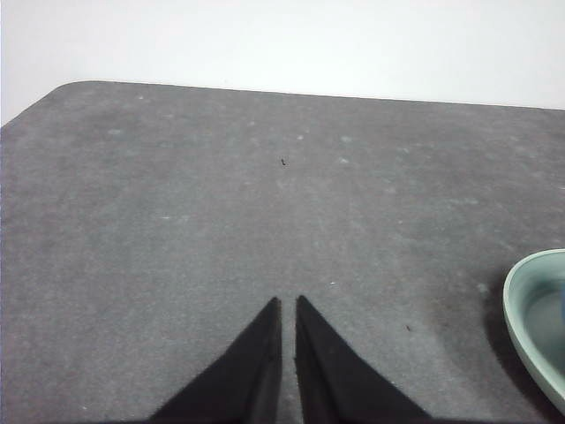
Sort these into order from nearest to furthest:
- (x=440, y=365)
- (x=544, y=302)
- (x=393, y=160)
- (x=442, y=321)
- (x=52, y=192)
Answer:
(x=440, y=365)
(x=442, y=321)
(x=544, y=302)
(x=52, y=192)
(x=393, y=160)

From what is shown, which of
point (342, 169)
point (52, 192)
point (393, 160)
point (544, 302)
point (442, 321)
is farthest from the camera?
point (393, 160)

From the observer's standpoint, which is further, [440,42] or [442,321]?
[440,42]

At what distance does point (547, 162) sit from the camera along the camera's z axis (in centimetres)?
54.8

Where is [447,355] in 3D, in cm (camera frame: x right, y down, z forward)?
(10.2, 9.3, 26.1)

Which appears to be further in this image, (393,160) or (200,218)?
(393,160)

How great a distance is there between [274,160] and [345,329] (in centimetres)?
25.9

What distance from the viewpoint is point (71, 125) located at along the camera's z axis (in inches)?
20.24

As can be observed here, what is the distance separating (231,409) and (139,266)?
26.0 cm

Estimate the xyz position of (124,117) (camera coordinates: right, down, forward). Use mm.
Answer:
(-227, -132, 556)

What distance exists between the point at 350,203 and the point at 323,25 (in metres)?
0.385

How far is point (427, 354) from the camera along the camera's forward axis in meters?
0.261

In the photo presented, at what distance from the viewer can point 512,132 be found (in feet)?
2.095

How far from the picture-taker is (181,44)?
65.7cm

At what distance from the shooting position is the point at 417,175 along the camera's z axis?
482 mm

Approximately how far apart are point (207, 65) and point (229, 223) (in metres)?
0.415

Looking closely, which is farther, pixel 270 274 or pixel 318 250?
pixel 318 250

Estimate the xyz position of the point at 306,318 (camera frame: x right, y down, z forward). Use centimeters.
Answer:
(0.5, 2.8, 10.5)

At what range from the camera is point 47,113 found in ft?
1.776

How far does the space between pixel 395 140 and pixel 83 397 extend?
1.592 ft

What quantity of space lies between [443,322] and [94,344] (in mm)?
231

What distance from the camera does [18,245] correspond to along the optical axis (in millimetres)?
316

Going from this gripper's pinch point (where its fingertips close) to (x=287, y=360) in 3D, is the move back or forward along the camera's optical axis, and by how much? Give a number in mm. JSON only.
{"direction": "forward", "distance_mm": 124}

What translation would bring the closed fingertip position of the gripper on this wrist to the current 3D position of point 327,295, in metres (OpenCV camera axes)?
(0.027, 0.032, 0.175)

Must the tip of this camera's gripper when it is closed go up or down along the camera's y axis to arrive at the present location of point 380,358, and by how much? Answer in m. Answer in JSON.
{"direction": "down", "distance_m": 0.063}

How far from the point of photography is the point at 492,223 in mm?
401

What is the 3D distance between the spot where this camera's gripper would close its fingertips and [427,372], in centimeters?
16.7
